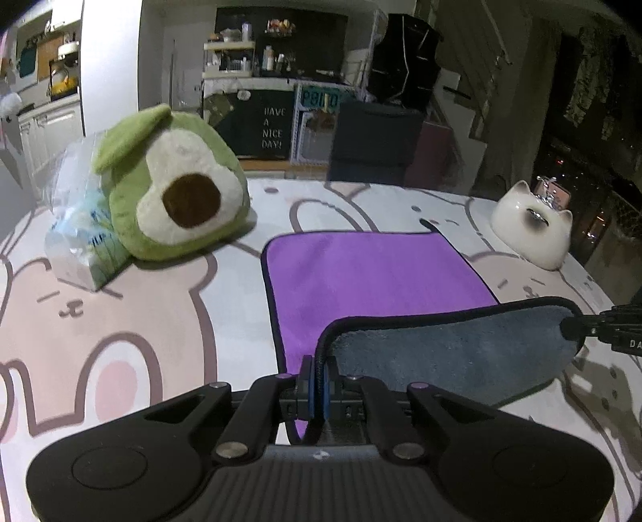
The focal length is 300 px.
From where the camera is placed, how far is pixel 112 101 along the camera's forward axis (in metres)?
1.220

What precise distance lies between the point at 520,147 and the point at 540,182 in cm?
260.2

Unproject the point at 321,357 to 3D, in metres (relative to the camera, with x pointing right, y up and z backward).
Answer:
(0.001, -0.032, -0.146)

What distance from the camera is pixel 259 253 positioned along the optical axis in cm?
34.9

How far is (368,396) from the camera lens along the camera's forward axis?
90mm

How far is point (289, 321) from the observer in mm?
272

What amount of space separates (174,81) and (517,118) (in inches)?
117.91

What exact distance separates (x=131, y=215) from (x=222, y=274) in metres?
0.121

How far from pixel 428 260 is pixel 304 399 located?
33.1 cm

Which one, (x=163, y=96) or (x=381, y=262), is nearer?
(x=381, y=262)

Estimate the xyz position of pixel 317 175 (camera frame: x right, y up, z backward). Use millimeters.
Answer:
(-12, 803, -1939)

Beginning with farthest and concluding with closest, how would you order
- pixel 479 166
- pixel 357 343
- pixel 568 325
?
pixel 479 166 → pixel 568 325 → pixel 357 343

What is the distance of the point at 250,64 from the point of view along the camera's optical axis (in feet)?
4.698

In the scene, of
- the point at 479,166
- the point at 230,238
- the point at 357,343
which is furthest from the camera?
the point at 479,166

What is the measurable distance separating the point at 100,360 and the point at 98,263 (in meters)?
0.108

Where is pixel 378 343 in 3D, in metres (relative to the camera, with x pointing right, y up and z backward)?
(0.034, -0.029, -0.172)

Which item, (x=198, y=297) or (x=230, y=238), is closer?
(x=198, y=297)

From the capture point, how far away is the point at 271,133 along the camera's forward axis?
5.737 ft

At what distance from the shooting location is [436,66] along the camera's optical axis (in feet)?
4.695

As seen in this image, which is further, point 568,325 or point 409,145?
point 409,145

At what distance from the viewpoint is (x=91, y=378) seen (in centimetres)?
19.7

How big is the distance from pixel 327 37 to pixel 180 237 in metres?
2.192

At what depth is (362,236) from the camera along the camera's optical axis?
15.70 inches
